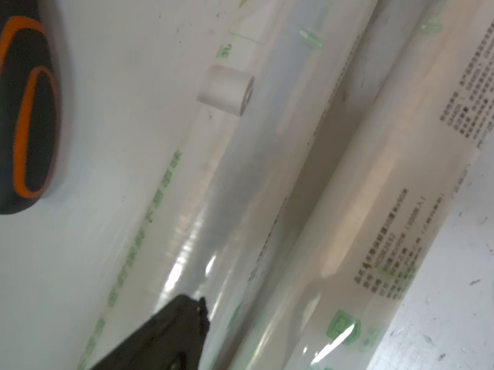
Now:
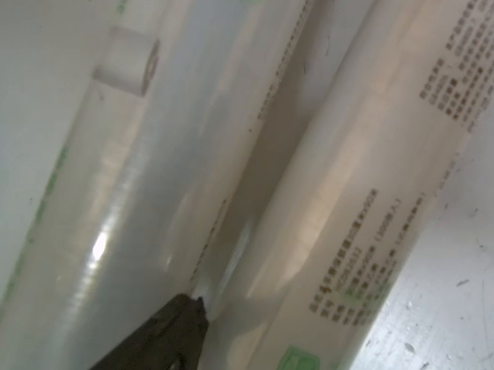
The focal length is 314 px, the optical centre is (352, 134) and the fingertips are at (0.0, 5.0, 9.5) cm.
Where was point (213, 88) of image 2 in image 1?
[285, 111]
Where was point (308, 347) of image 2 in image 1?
[352, 312]
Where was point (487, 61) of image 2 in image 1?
[491, 94]
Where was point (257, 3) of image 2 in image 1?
[320, 50]
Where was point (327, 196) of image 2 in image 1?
[368, 193]
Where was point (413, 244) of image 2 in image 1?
[434, 235]
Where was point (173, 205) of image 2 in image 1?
[251, 198]
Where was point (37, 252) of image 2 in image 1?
[154, 229]
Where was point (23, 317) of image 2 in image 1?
[142, 276]
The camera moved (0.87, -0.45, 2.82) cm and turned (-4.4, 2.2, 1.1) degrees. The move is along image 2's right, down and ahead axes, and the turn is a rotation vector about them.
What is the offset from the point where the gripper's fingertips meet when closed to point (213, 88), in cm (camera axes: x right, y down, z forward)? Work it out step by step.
In image 1: (285, 111)
Lens distortion: small
Without the rotation = (285, 111) rotated by (4.4, -2.2, -1.1) degrees = (271, 88)
Disparity in x = 271 - 213 = 58 px
Pixels from centre = 271 - 352 = -81 px
Depth = (focal length · move right - pixels from centre · move ahead) / disparity = (314 · 0.87 - (-81) · 2.82) / 58 = (273.18 - (-228.42)) / 58 = 501.6 / 58 = 8.6 cm
Right of the camera = (x - centre x) · depth / focal length = (213 - 352) · 8.6 / 314 = -3.8 cm
Down from the camera = (y - centre y) · depth / focal length = (88 - 134) · 8.6 / 314 = -1.3 cm
Offset = (right, down, depth) - fingertips = (-3.8, -1.3, 8.6) - (0.0, 5.0, 9.5) = (-3.8, -6.3, -0.9) cm
Would closing now pinch that exact spot? no
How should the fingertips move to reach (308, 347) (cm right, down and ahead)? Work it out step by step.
In image 1: (352, 312)
Lens distortion: small
Without the rotation = (352, 312) rotated by (4.4, -2.2, -1.1) degrees = (343, 282)
Disparity in y = 282 - 347 = -65 px
Pixels from centre = 282 - 134 = 148 px
Depth = (focal length · move down - pixels from centre · move ahead) / disparity = (314 · (-0.45) - 148 · 2.82) / (-65) = (-141.3 - 417.36) / (-65) = -558.66 / (-65) = 8.6 cm
Right of the camera ≈ -1.2 cm
Down from the camera ≈ 5.5 cm
Offset = (right, down, depth) - fingertips = (-1.2, 5.5, 8.6) - (0.0, 5.0, 9.5) = (-1.2, 0.5, -0.9) cm
Would closing now pinch that exact spot? yes
